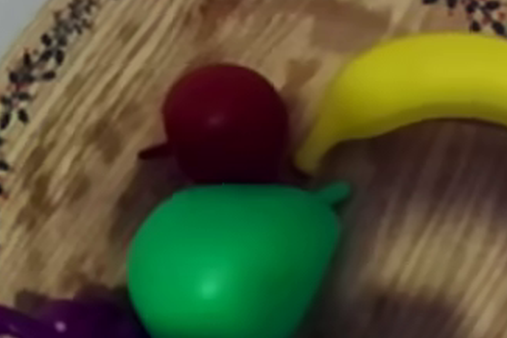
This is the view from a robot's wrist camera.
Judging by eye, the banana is 19.8 centimetres from the camera.
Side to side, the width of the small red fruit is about 4.8 centimetres.
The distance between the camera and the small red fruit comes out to 21.3 centimetres.
